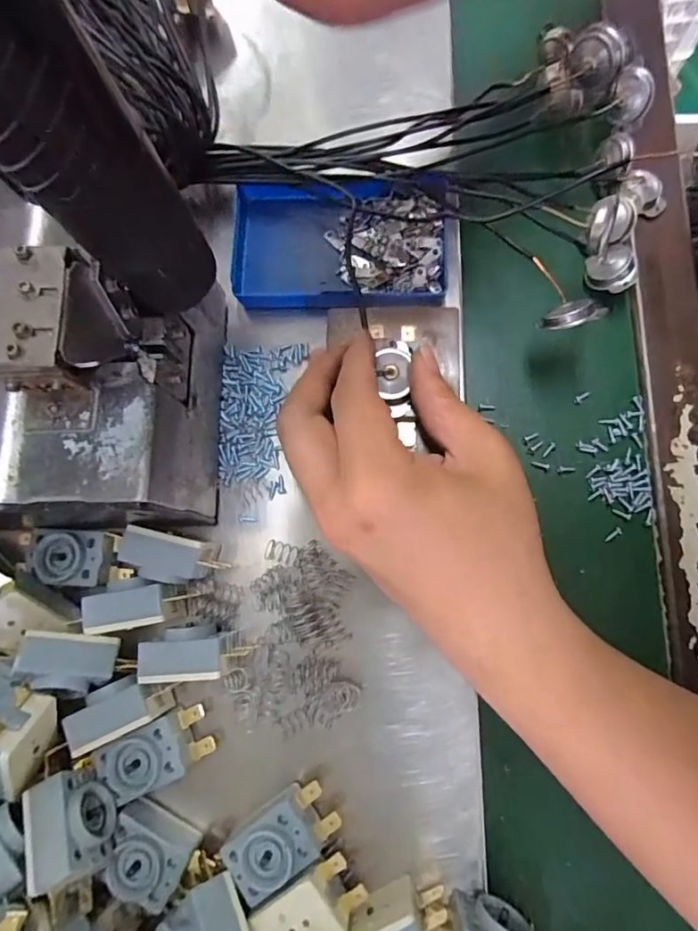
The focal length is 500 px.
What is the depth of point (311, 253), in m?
0.260
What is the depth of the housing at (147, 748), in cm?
22.3
